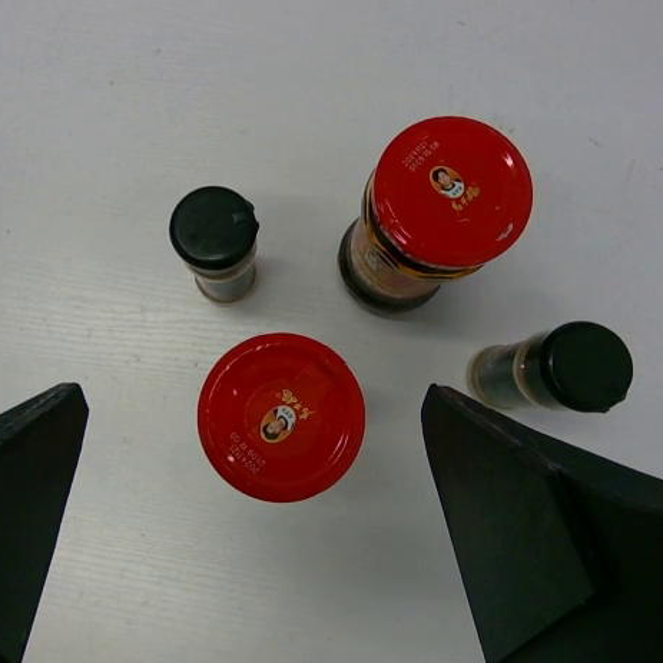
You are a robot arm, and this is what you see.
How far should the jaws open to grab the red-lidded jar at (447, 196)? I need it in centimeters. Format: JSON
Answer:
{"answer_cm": 6.1}
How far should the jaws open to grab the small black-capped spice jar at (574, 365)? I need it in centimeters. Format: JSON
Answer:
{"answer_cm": 3.5}
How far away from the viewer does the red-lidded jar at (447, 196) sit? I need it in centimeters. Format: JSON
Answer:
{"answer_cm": 22.9}
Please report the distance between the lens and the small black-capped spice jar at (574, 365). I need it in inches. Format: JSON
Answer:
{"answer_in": 9.7}
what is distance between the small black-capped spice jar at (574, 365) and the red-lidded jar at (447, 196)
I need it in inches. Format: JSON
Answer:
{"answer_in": 3.8}
